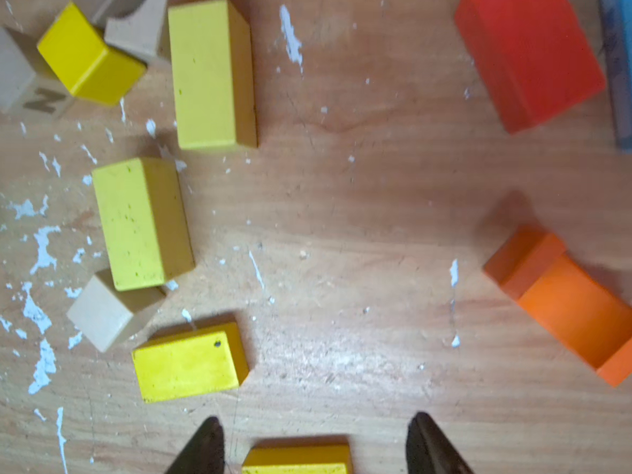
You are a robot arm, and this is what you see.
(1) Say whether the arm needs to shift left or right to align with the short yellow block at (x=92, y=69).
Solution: left
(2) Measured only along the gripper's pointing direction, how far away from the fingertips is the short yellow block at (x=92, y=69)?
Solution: 5 inches
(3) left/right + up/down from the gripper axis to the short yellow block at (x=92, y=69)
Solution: left 4 inches, up 3 inches
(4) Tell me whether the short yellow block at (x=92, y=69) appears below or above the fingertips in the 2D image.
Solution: above
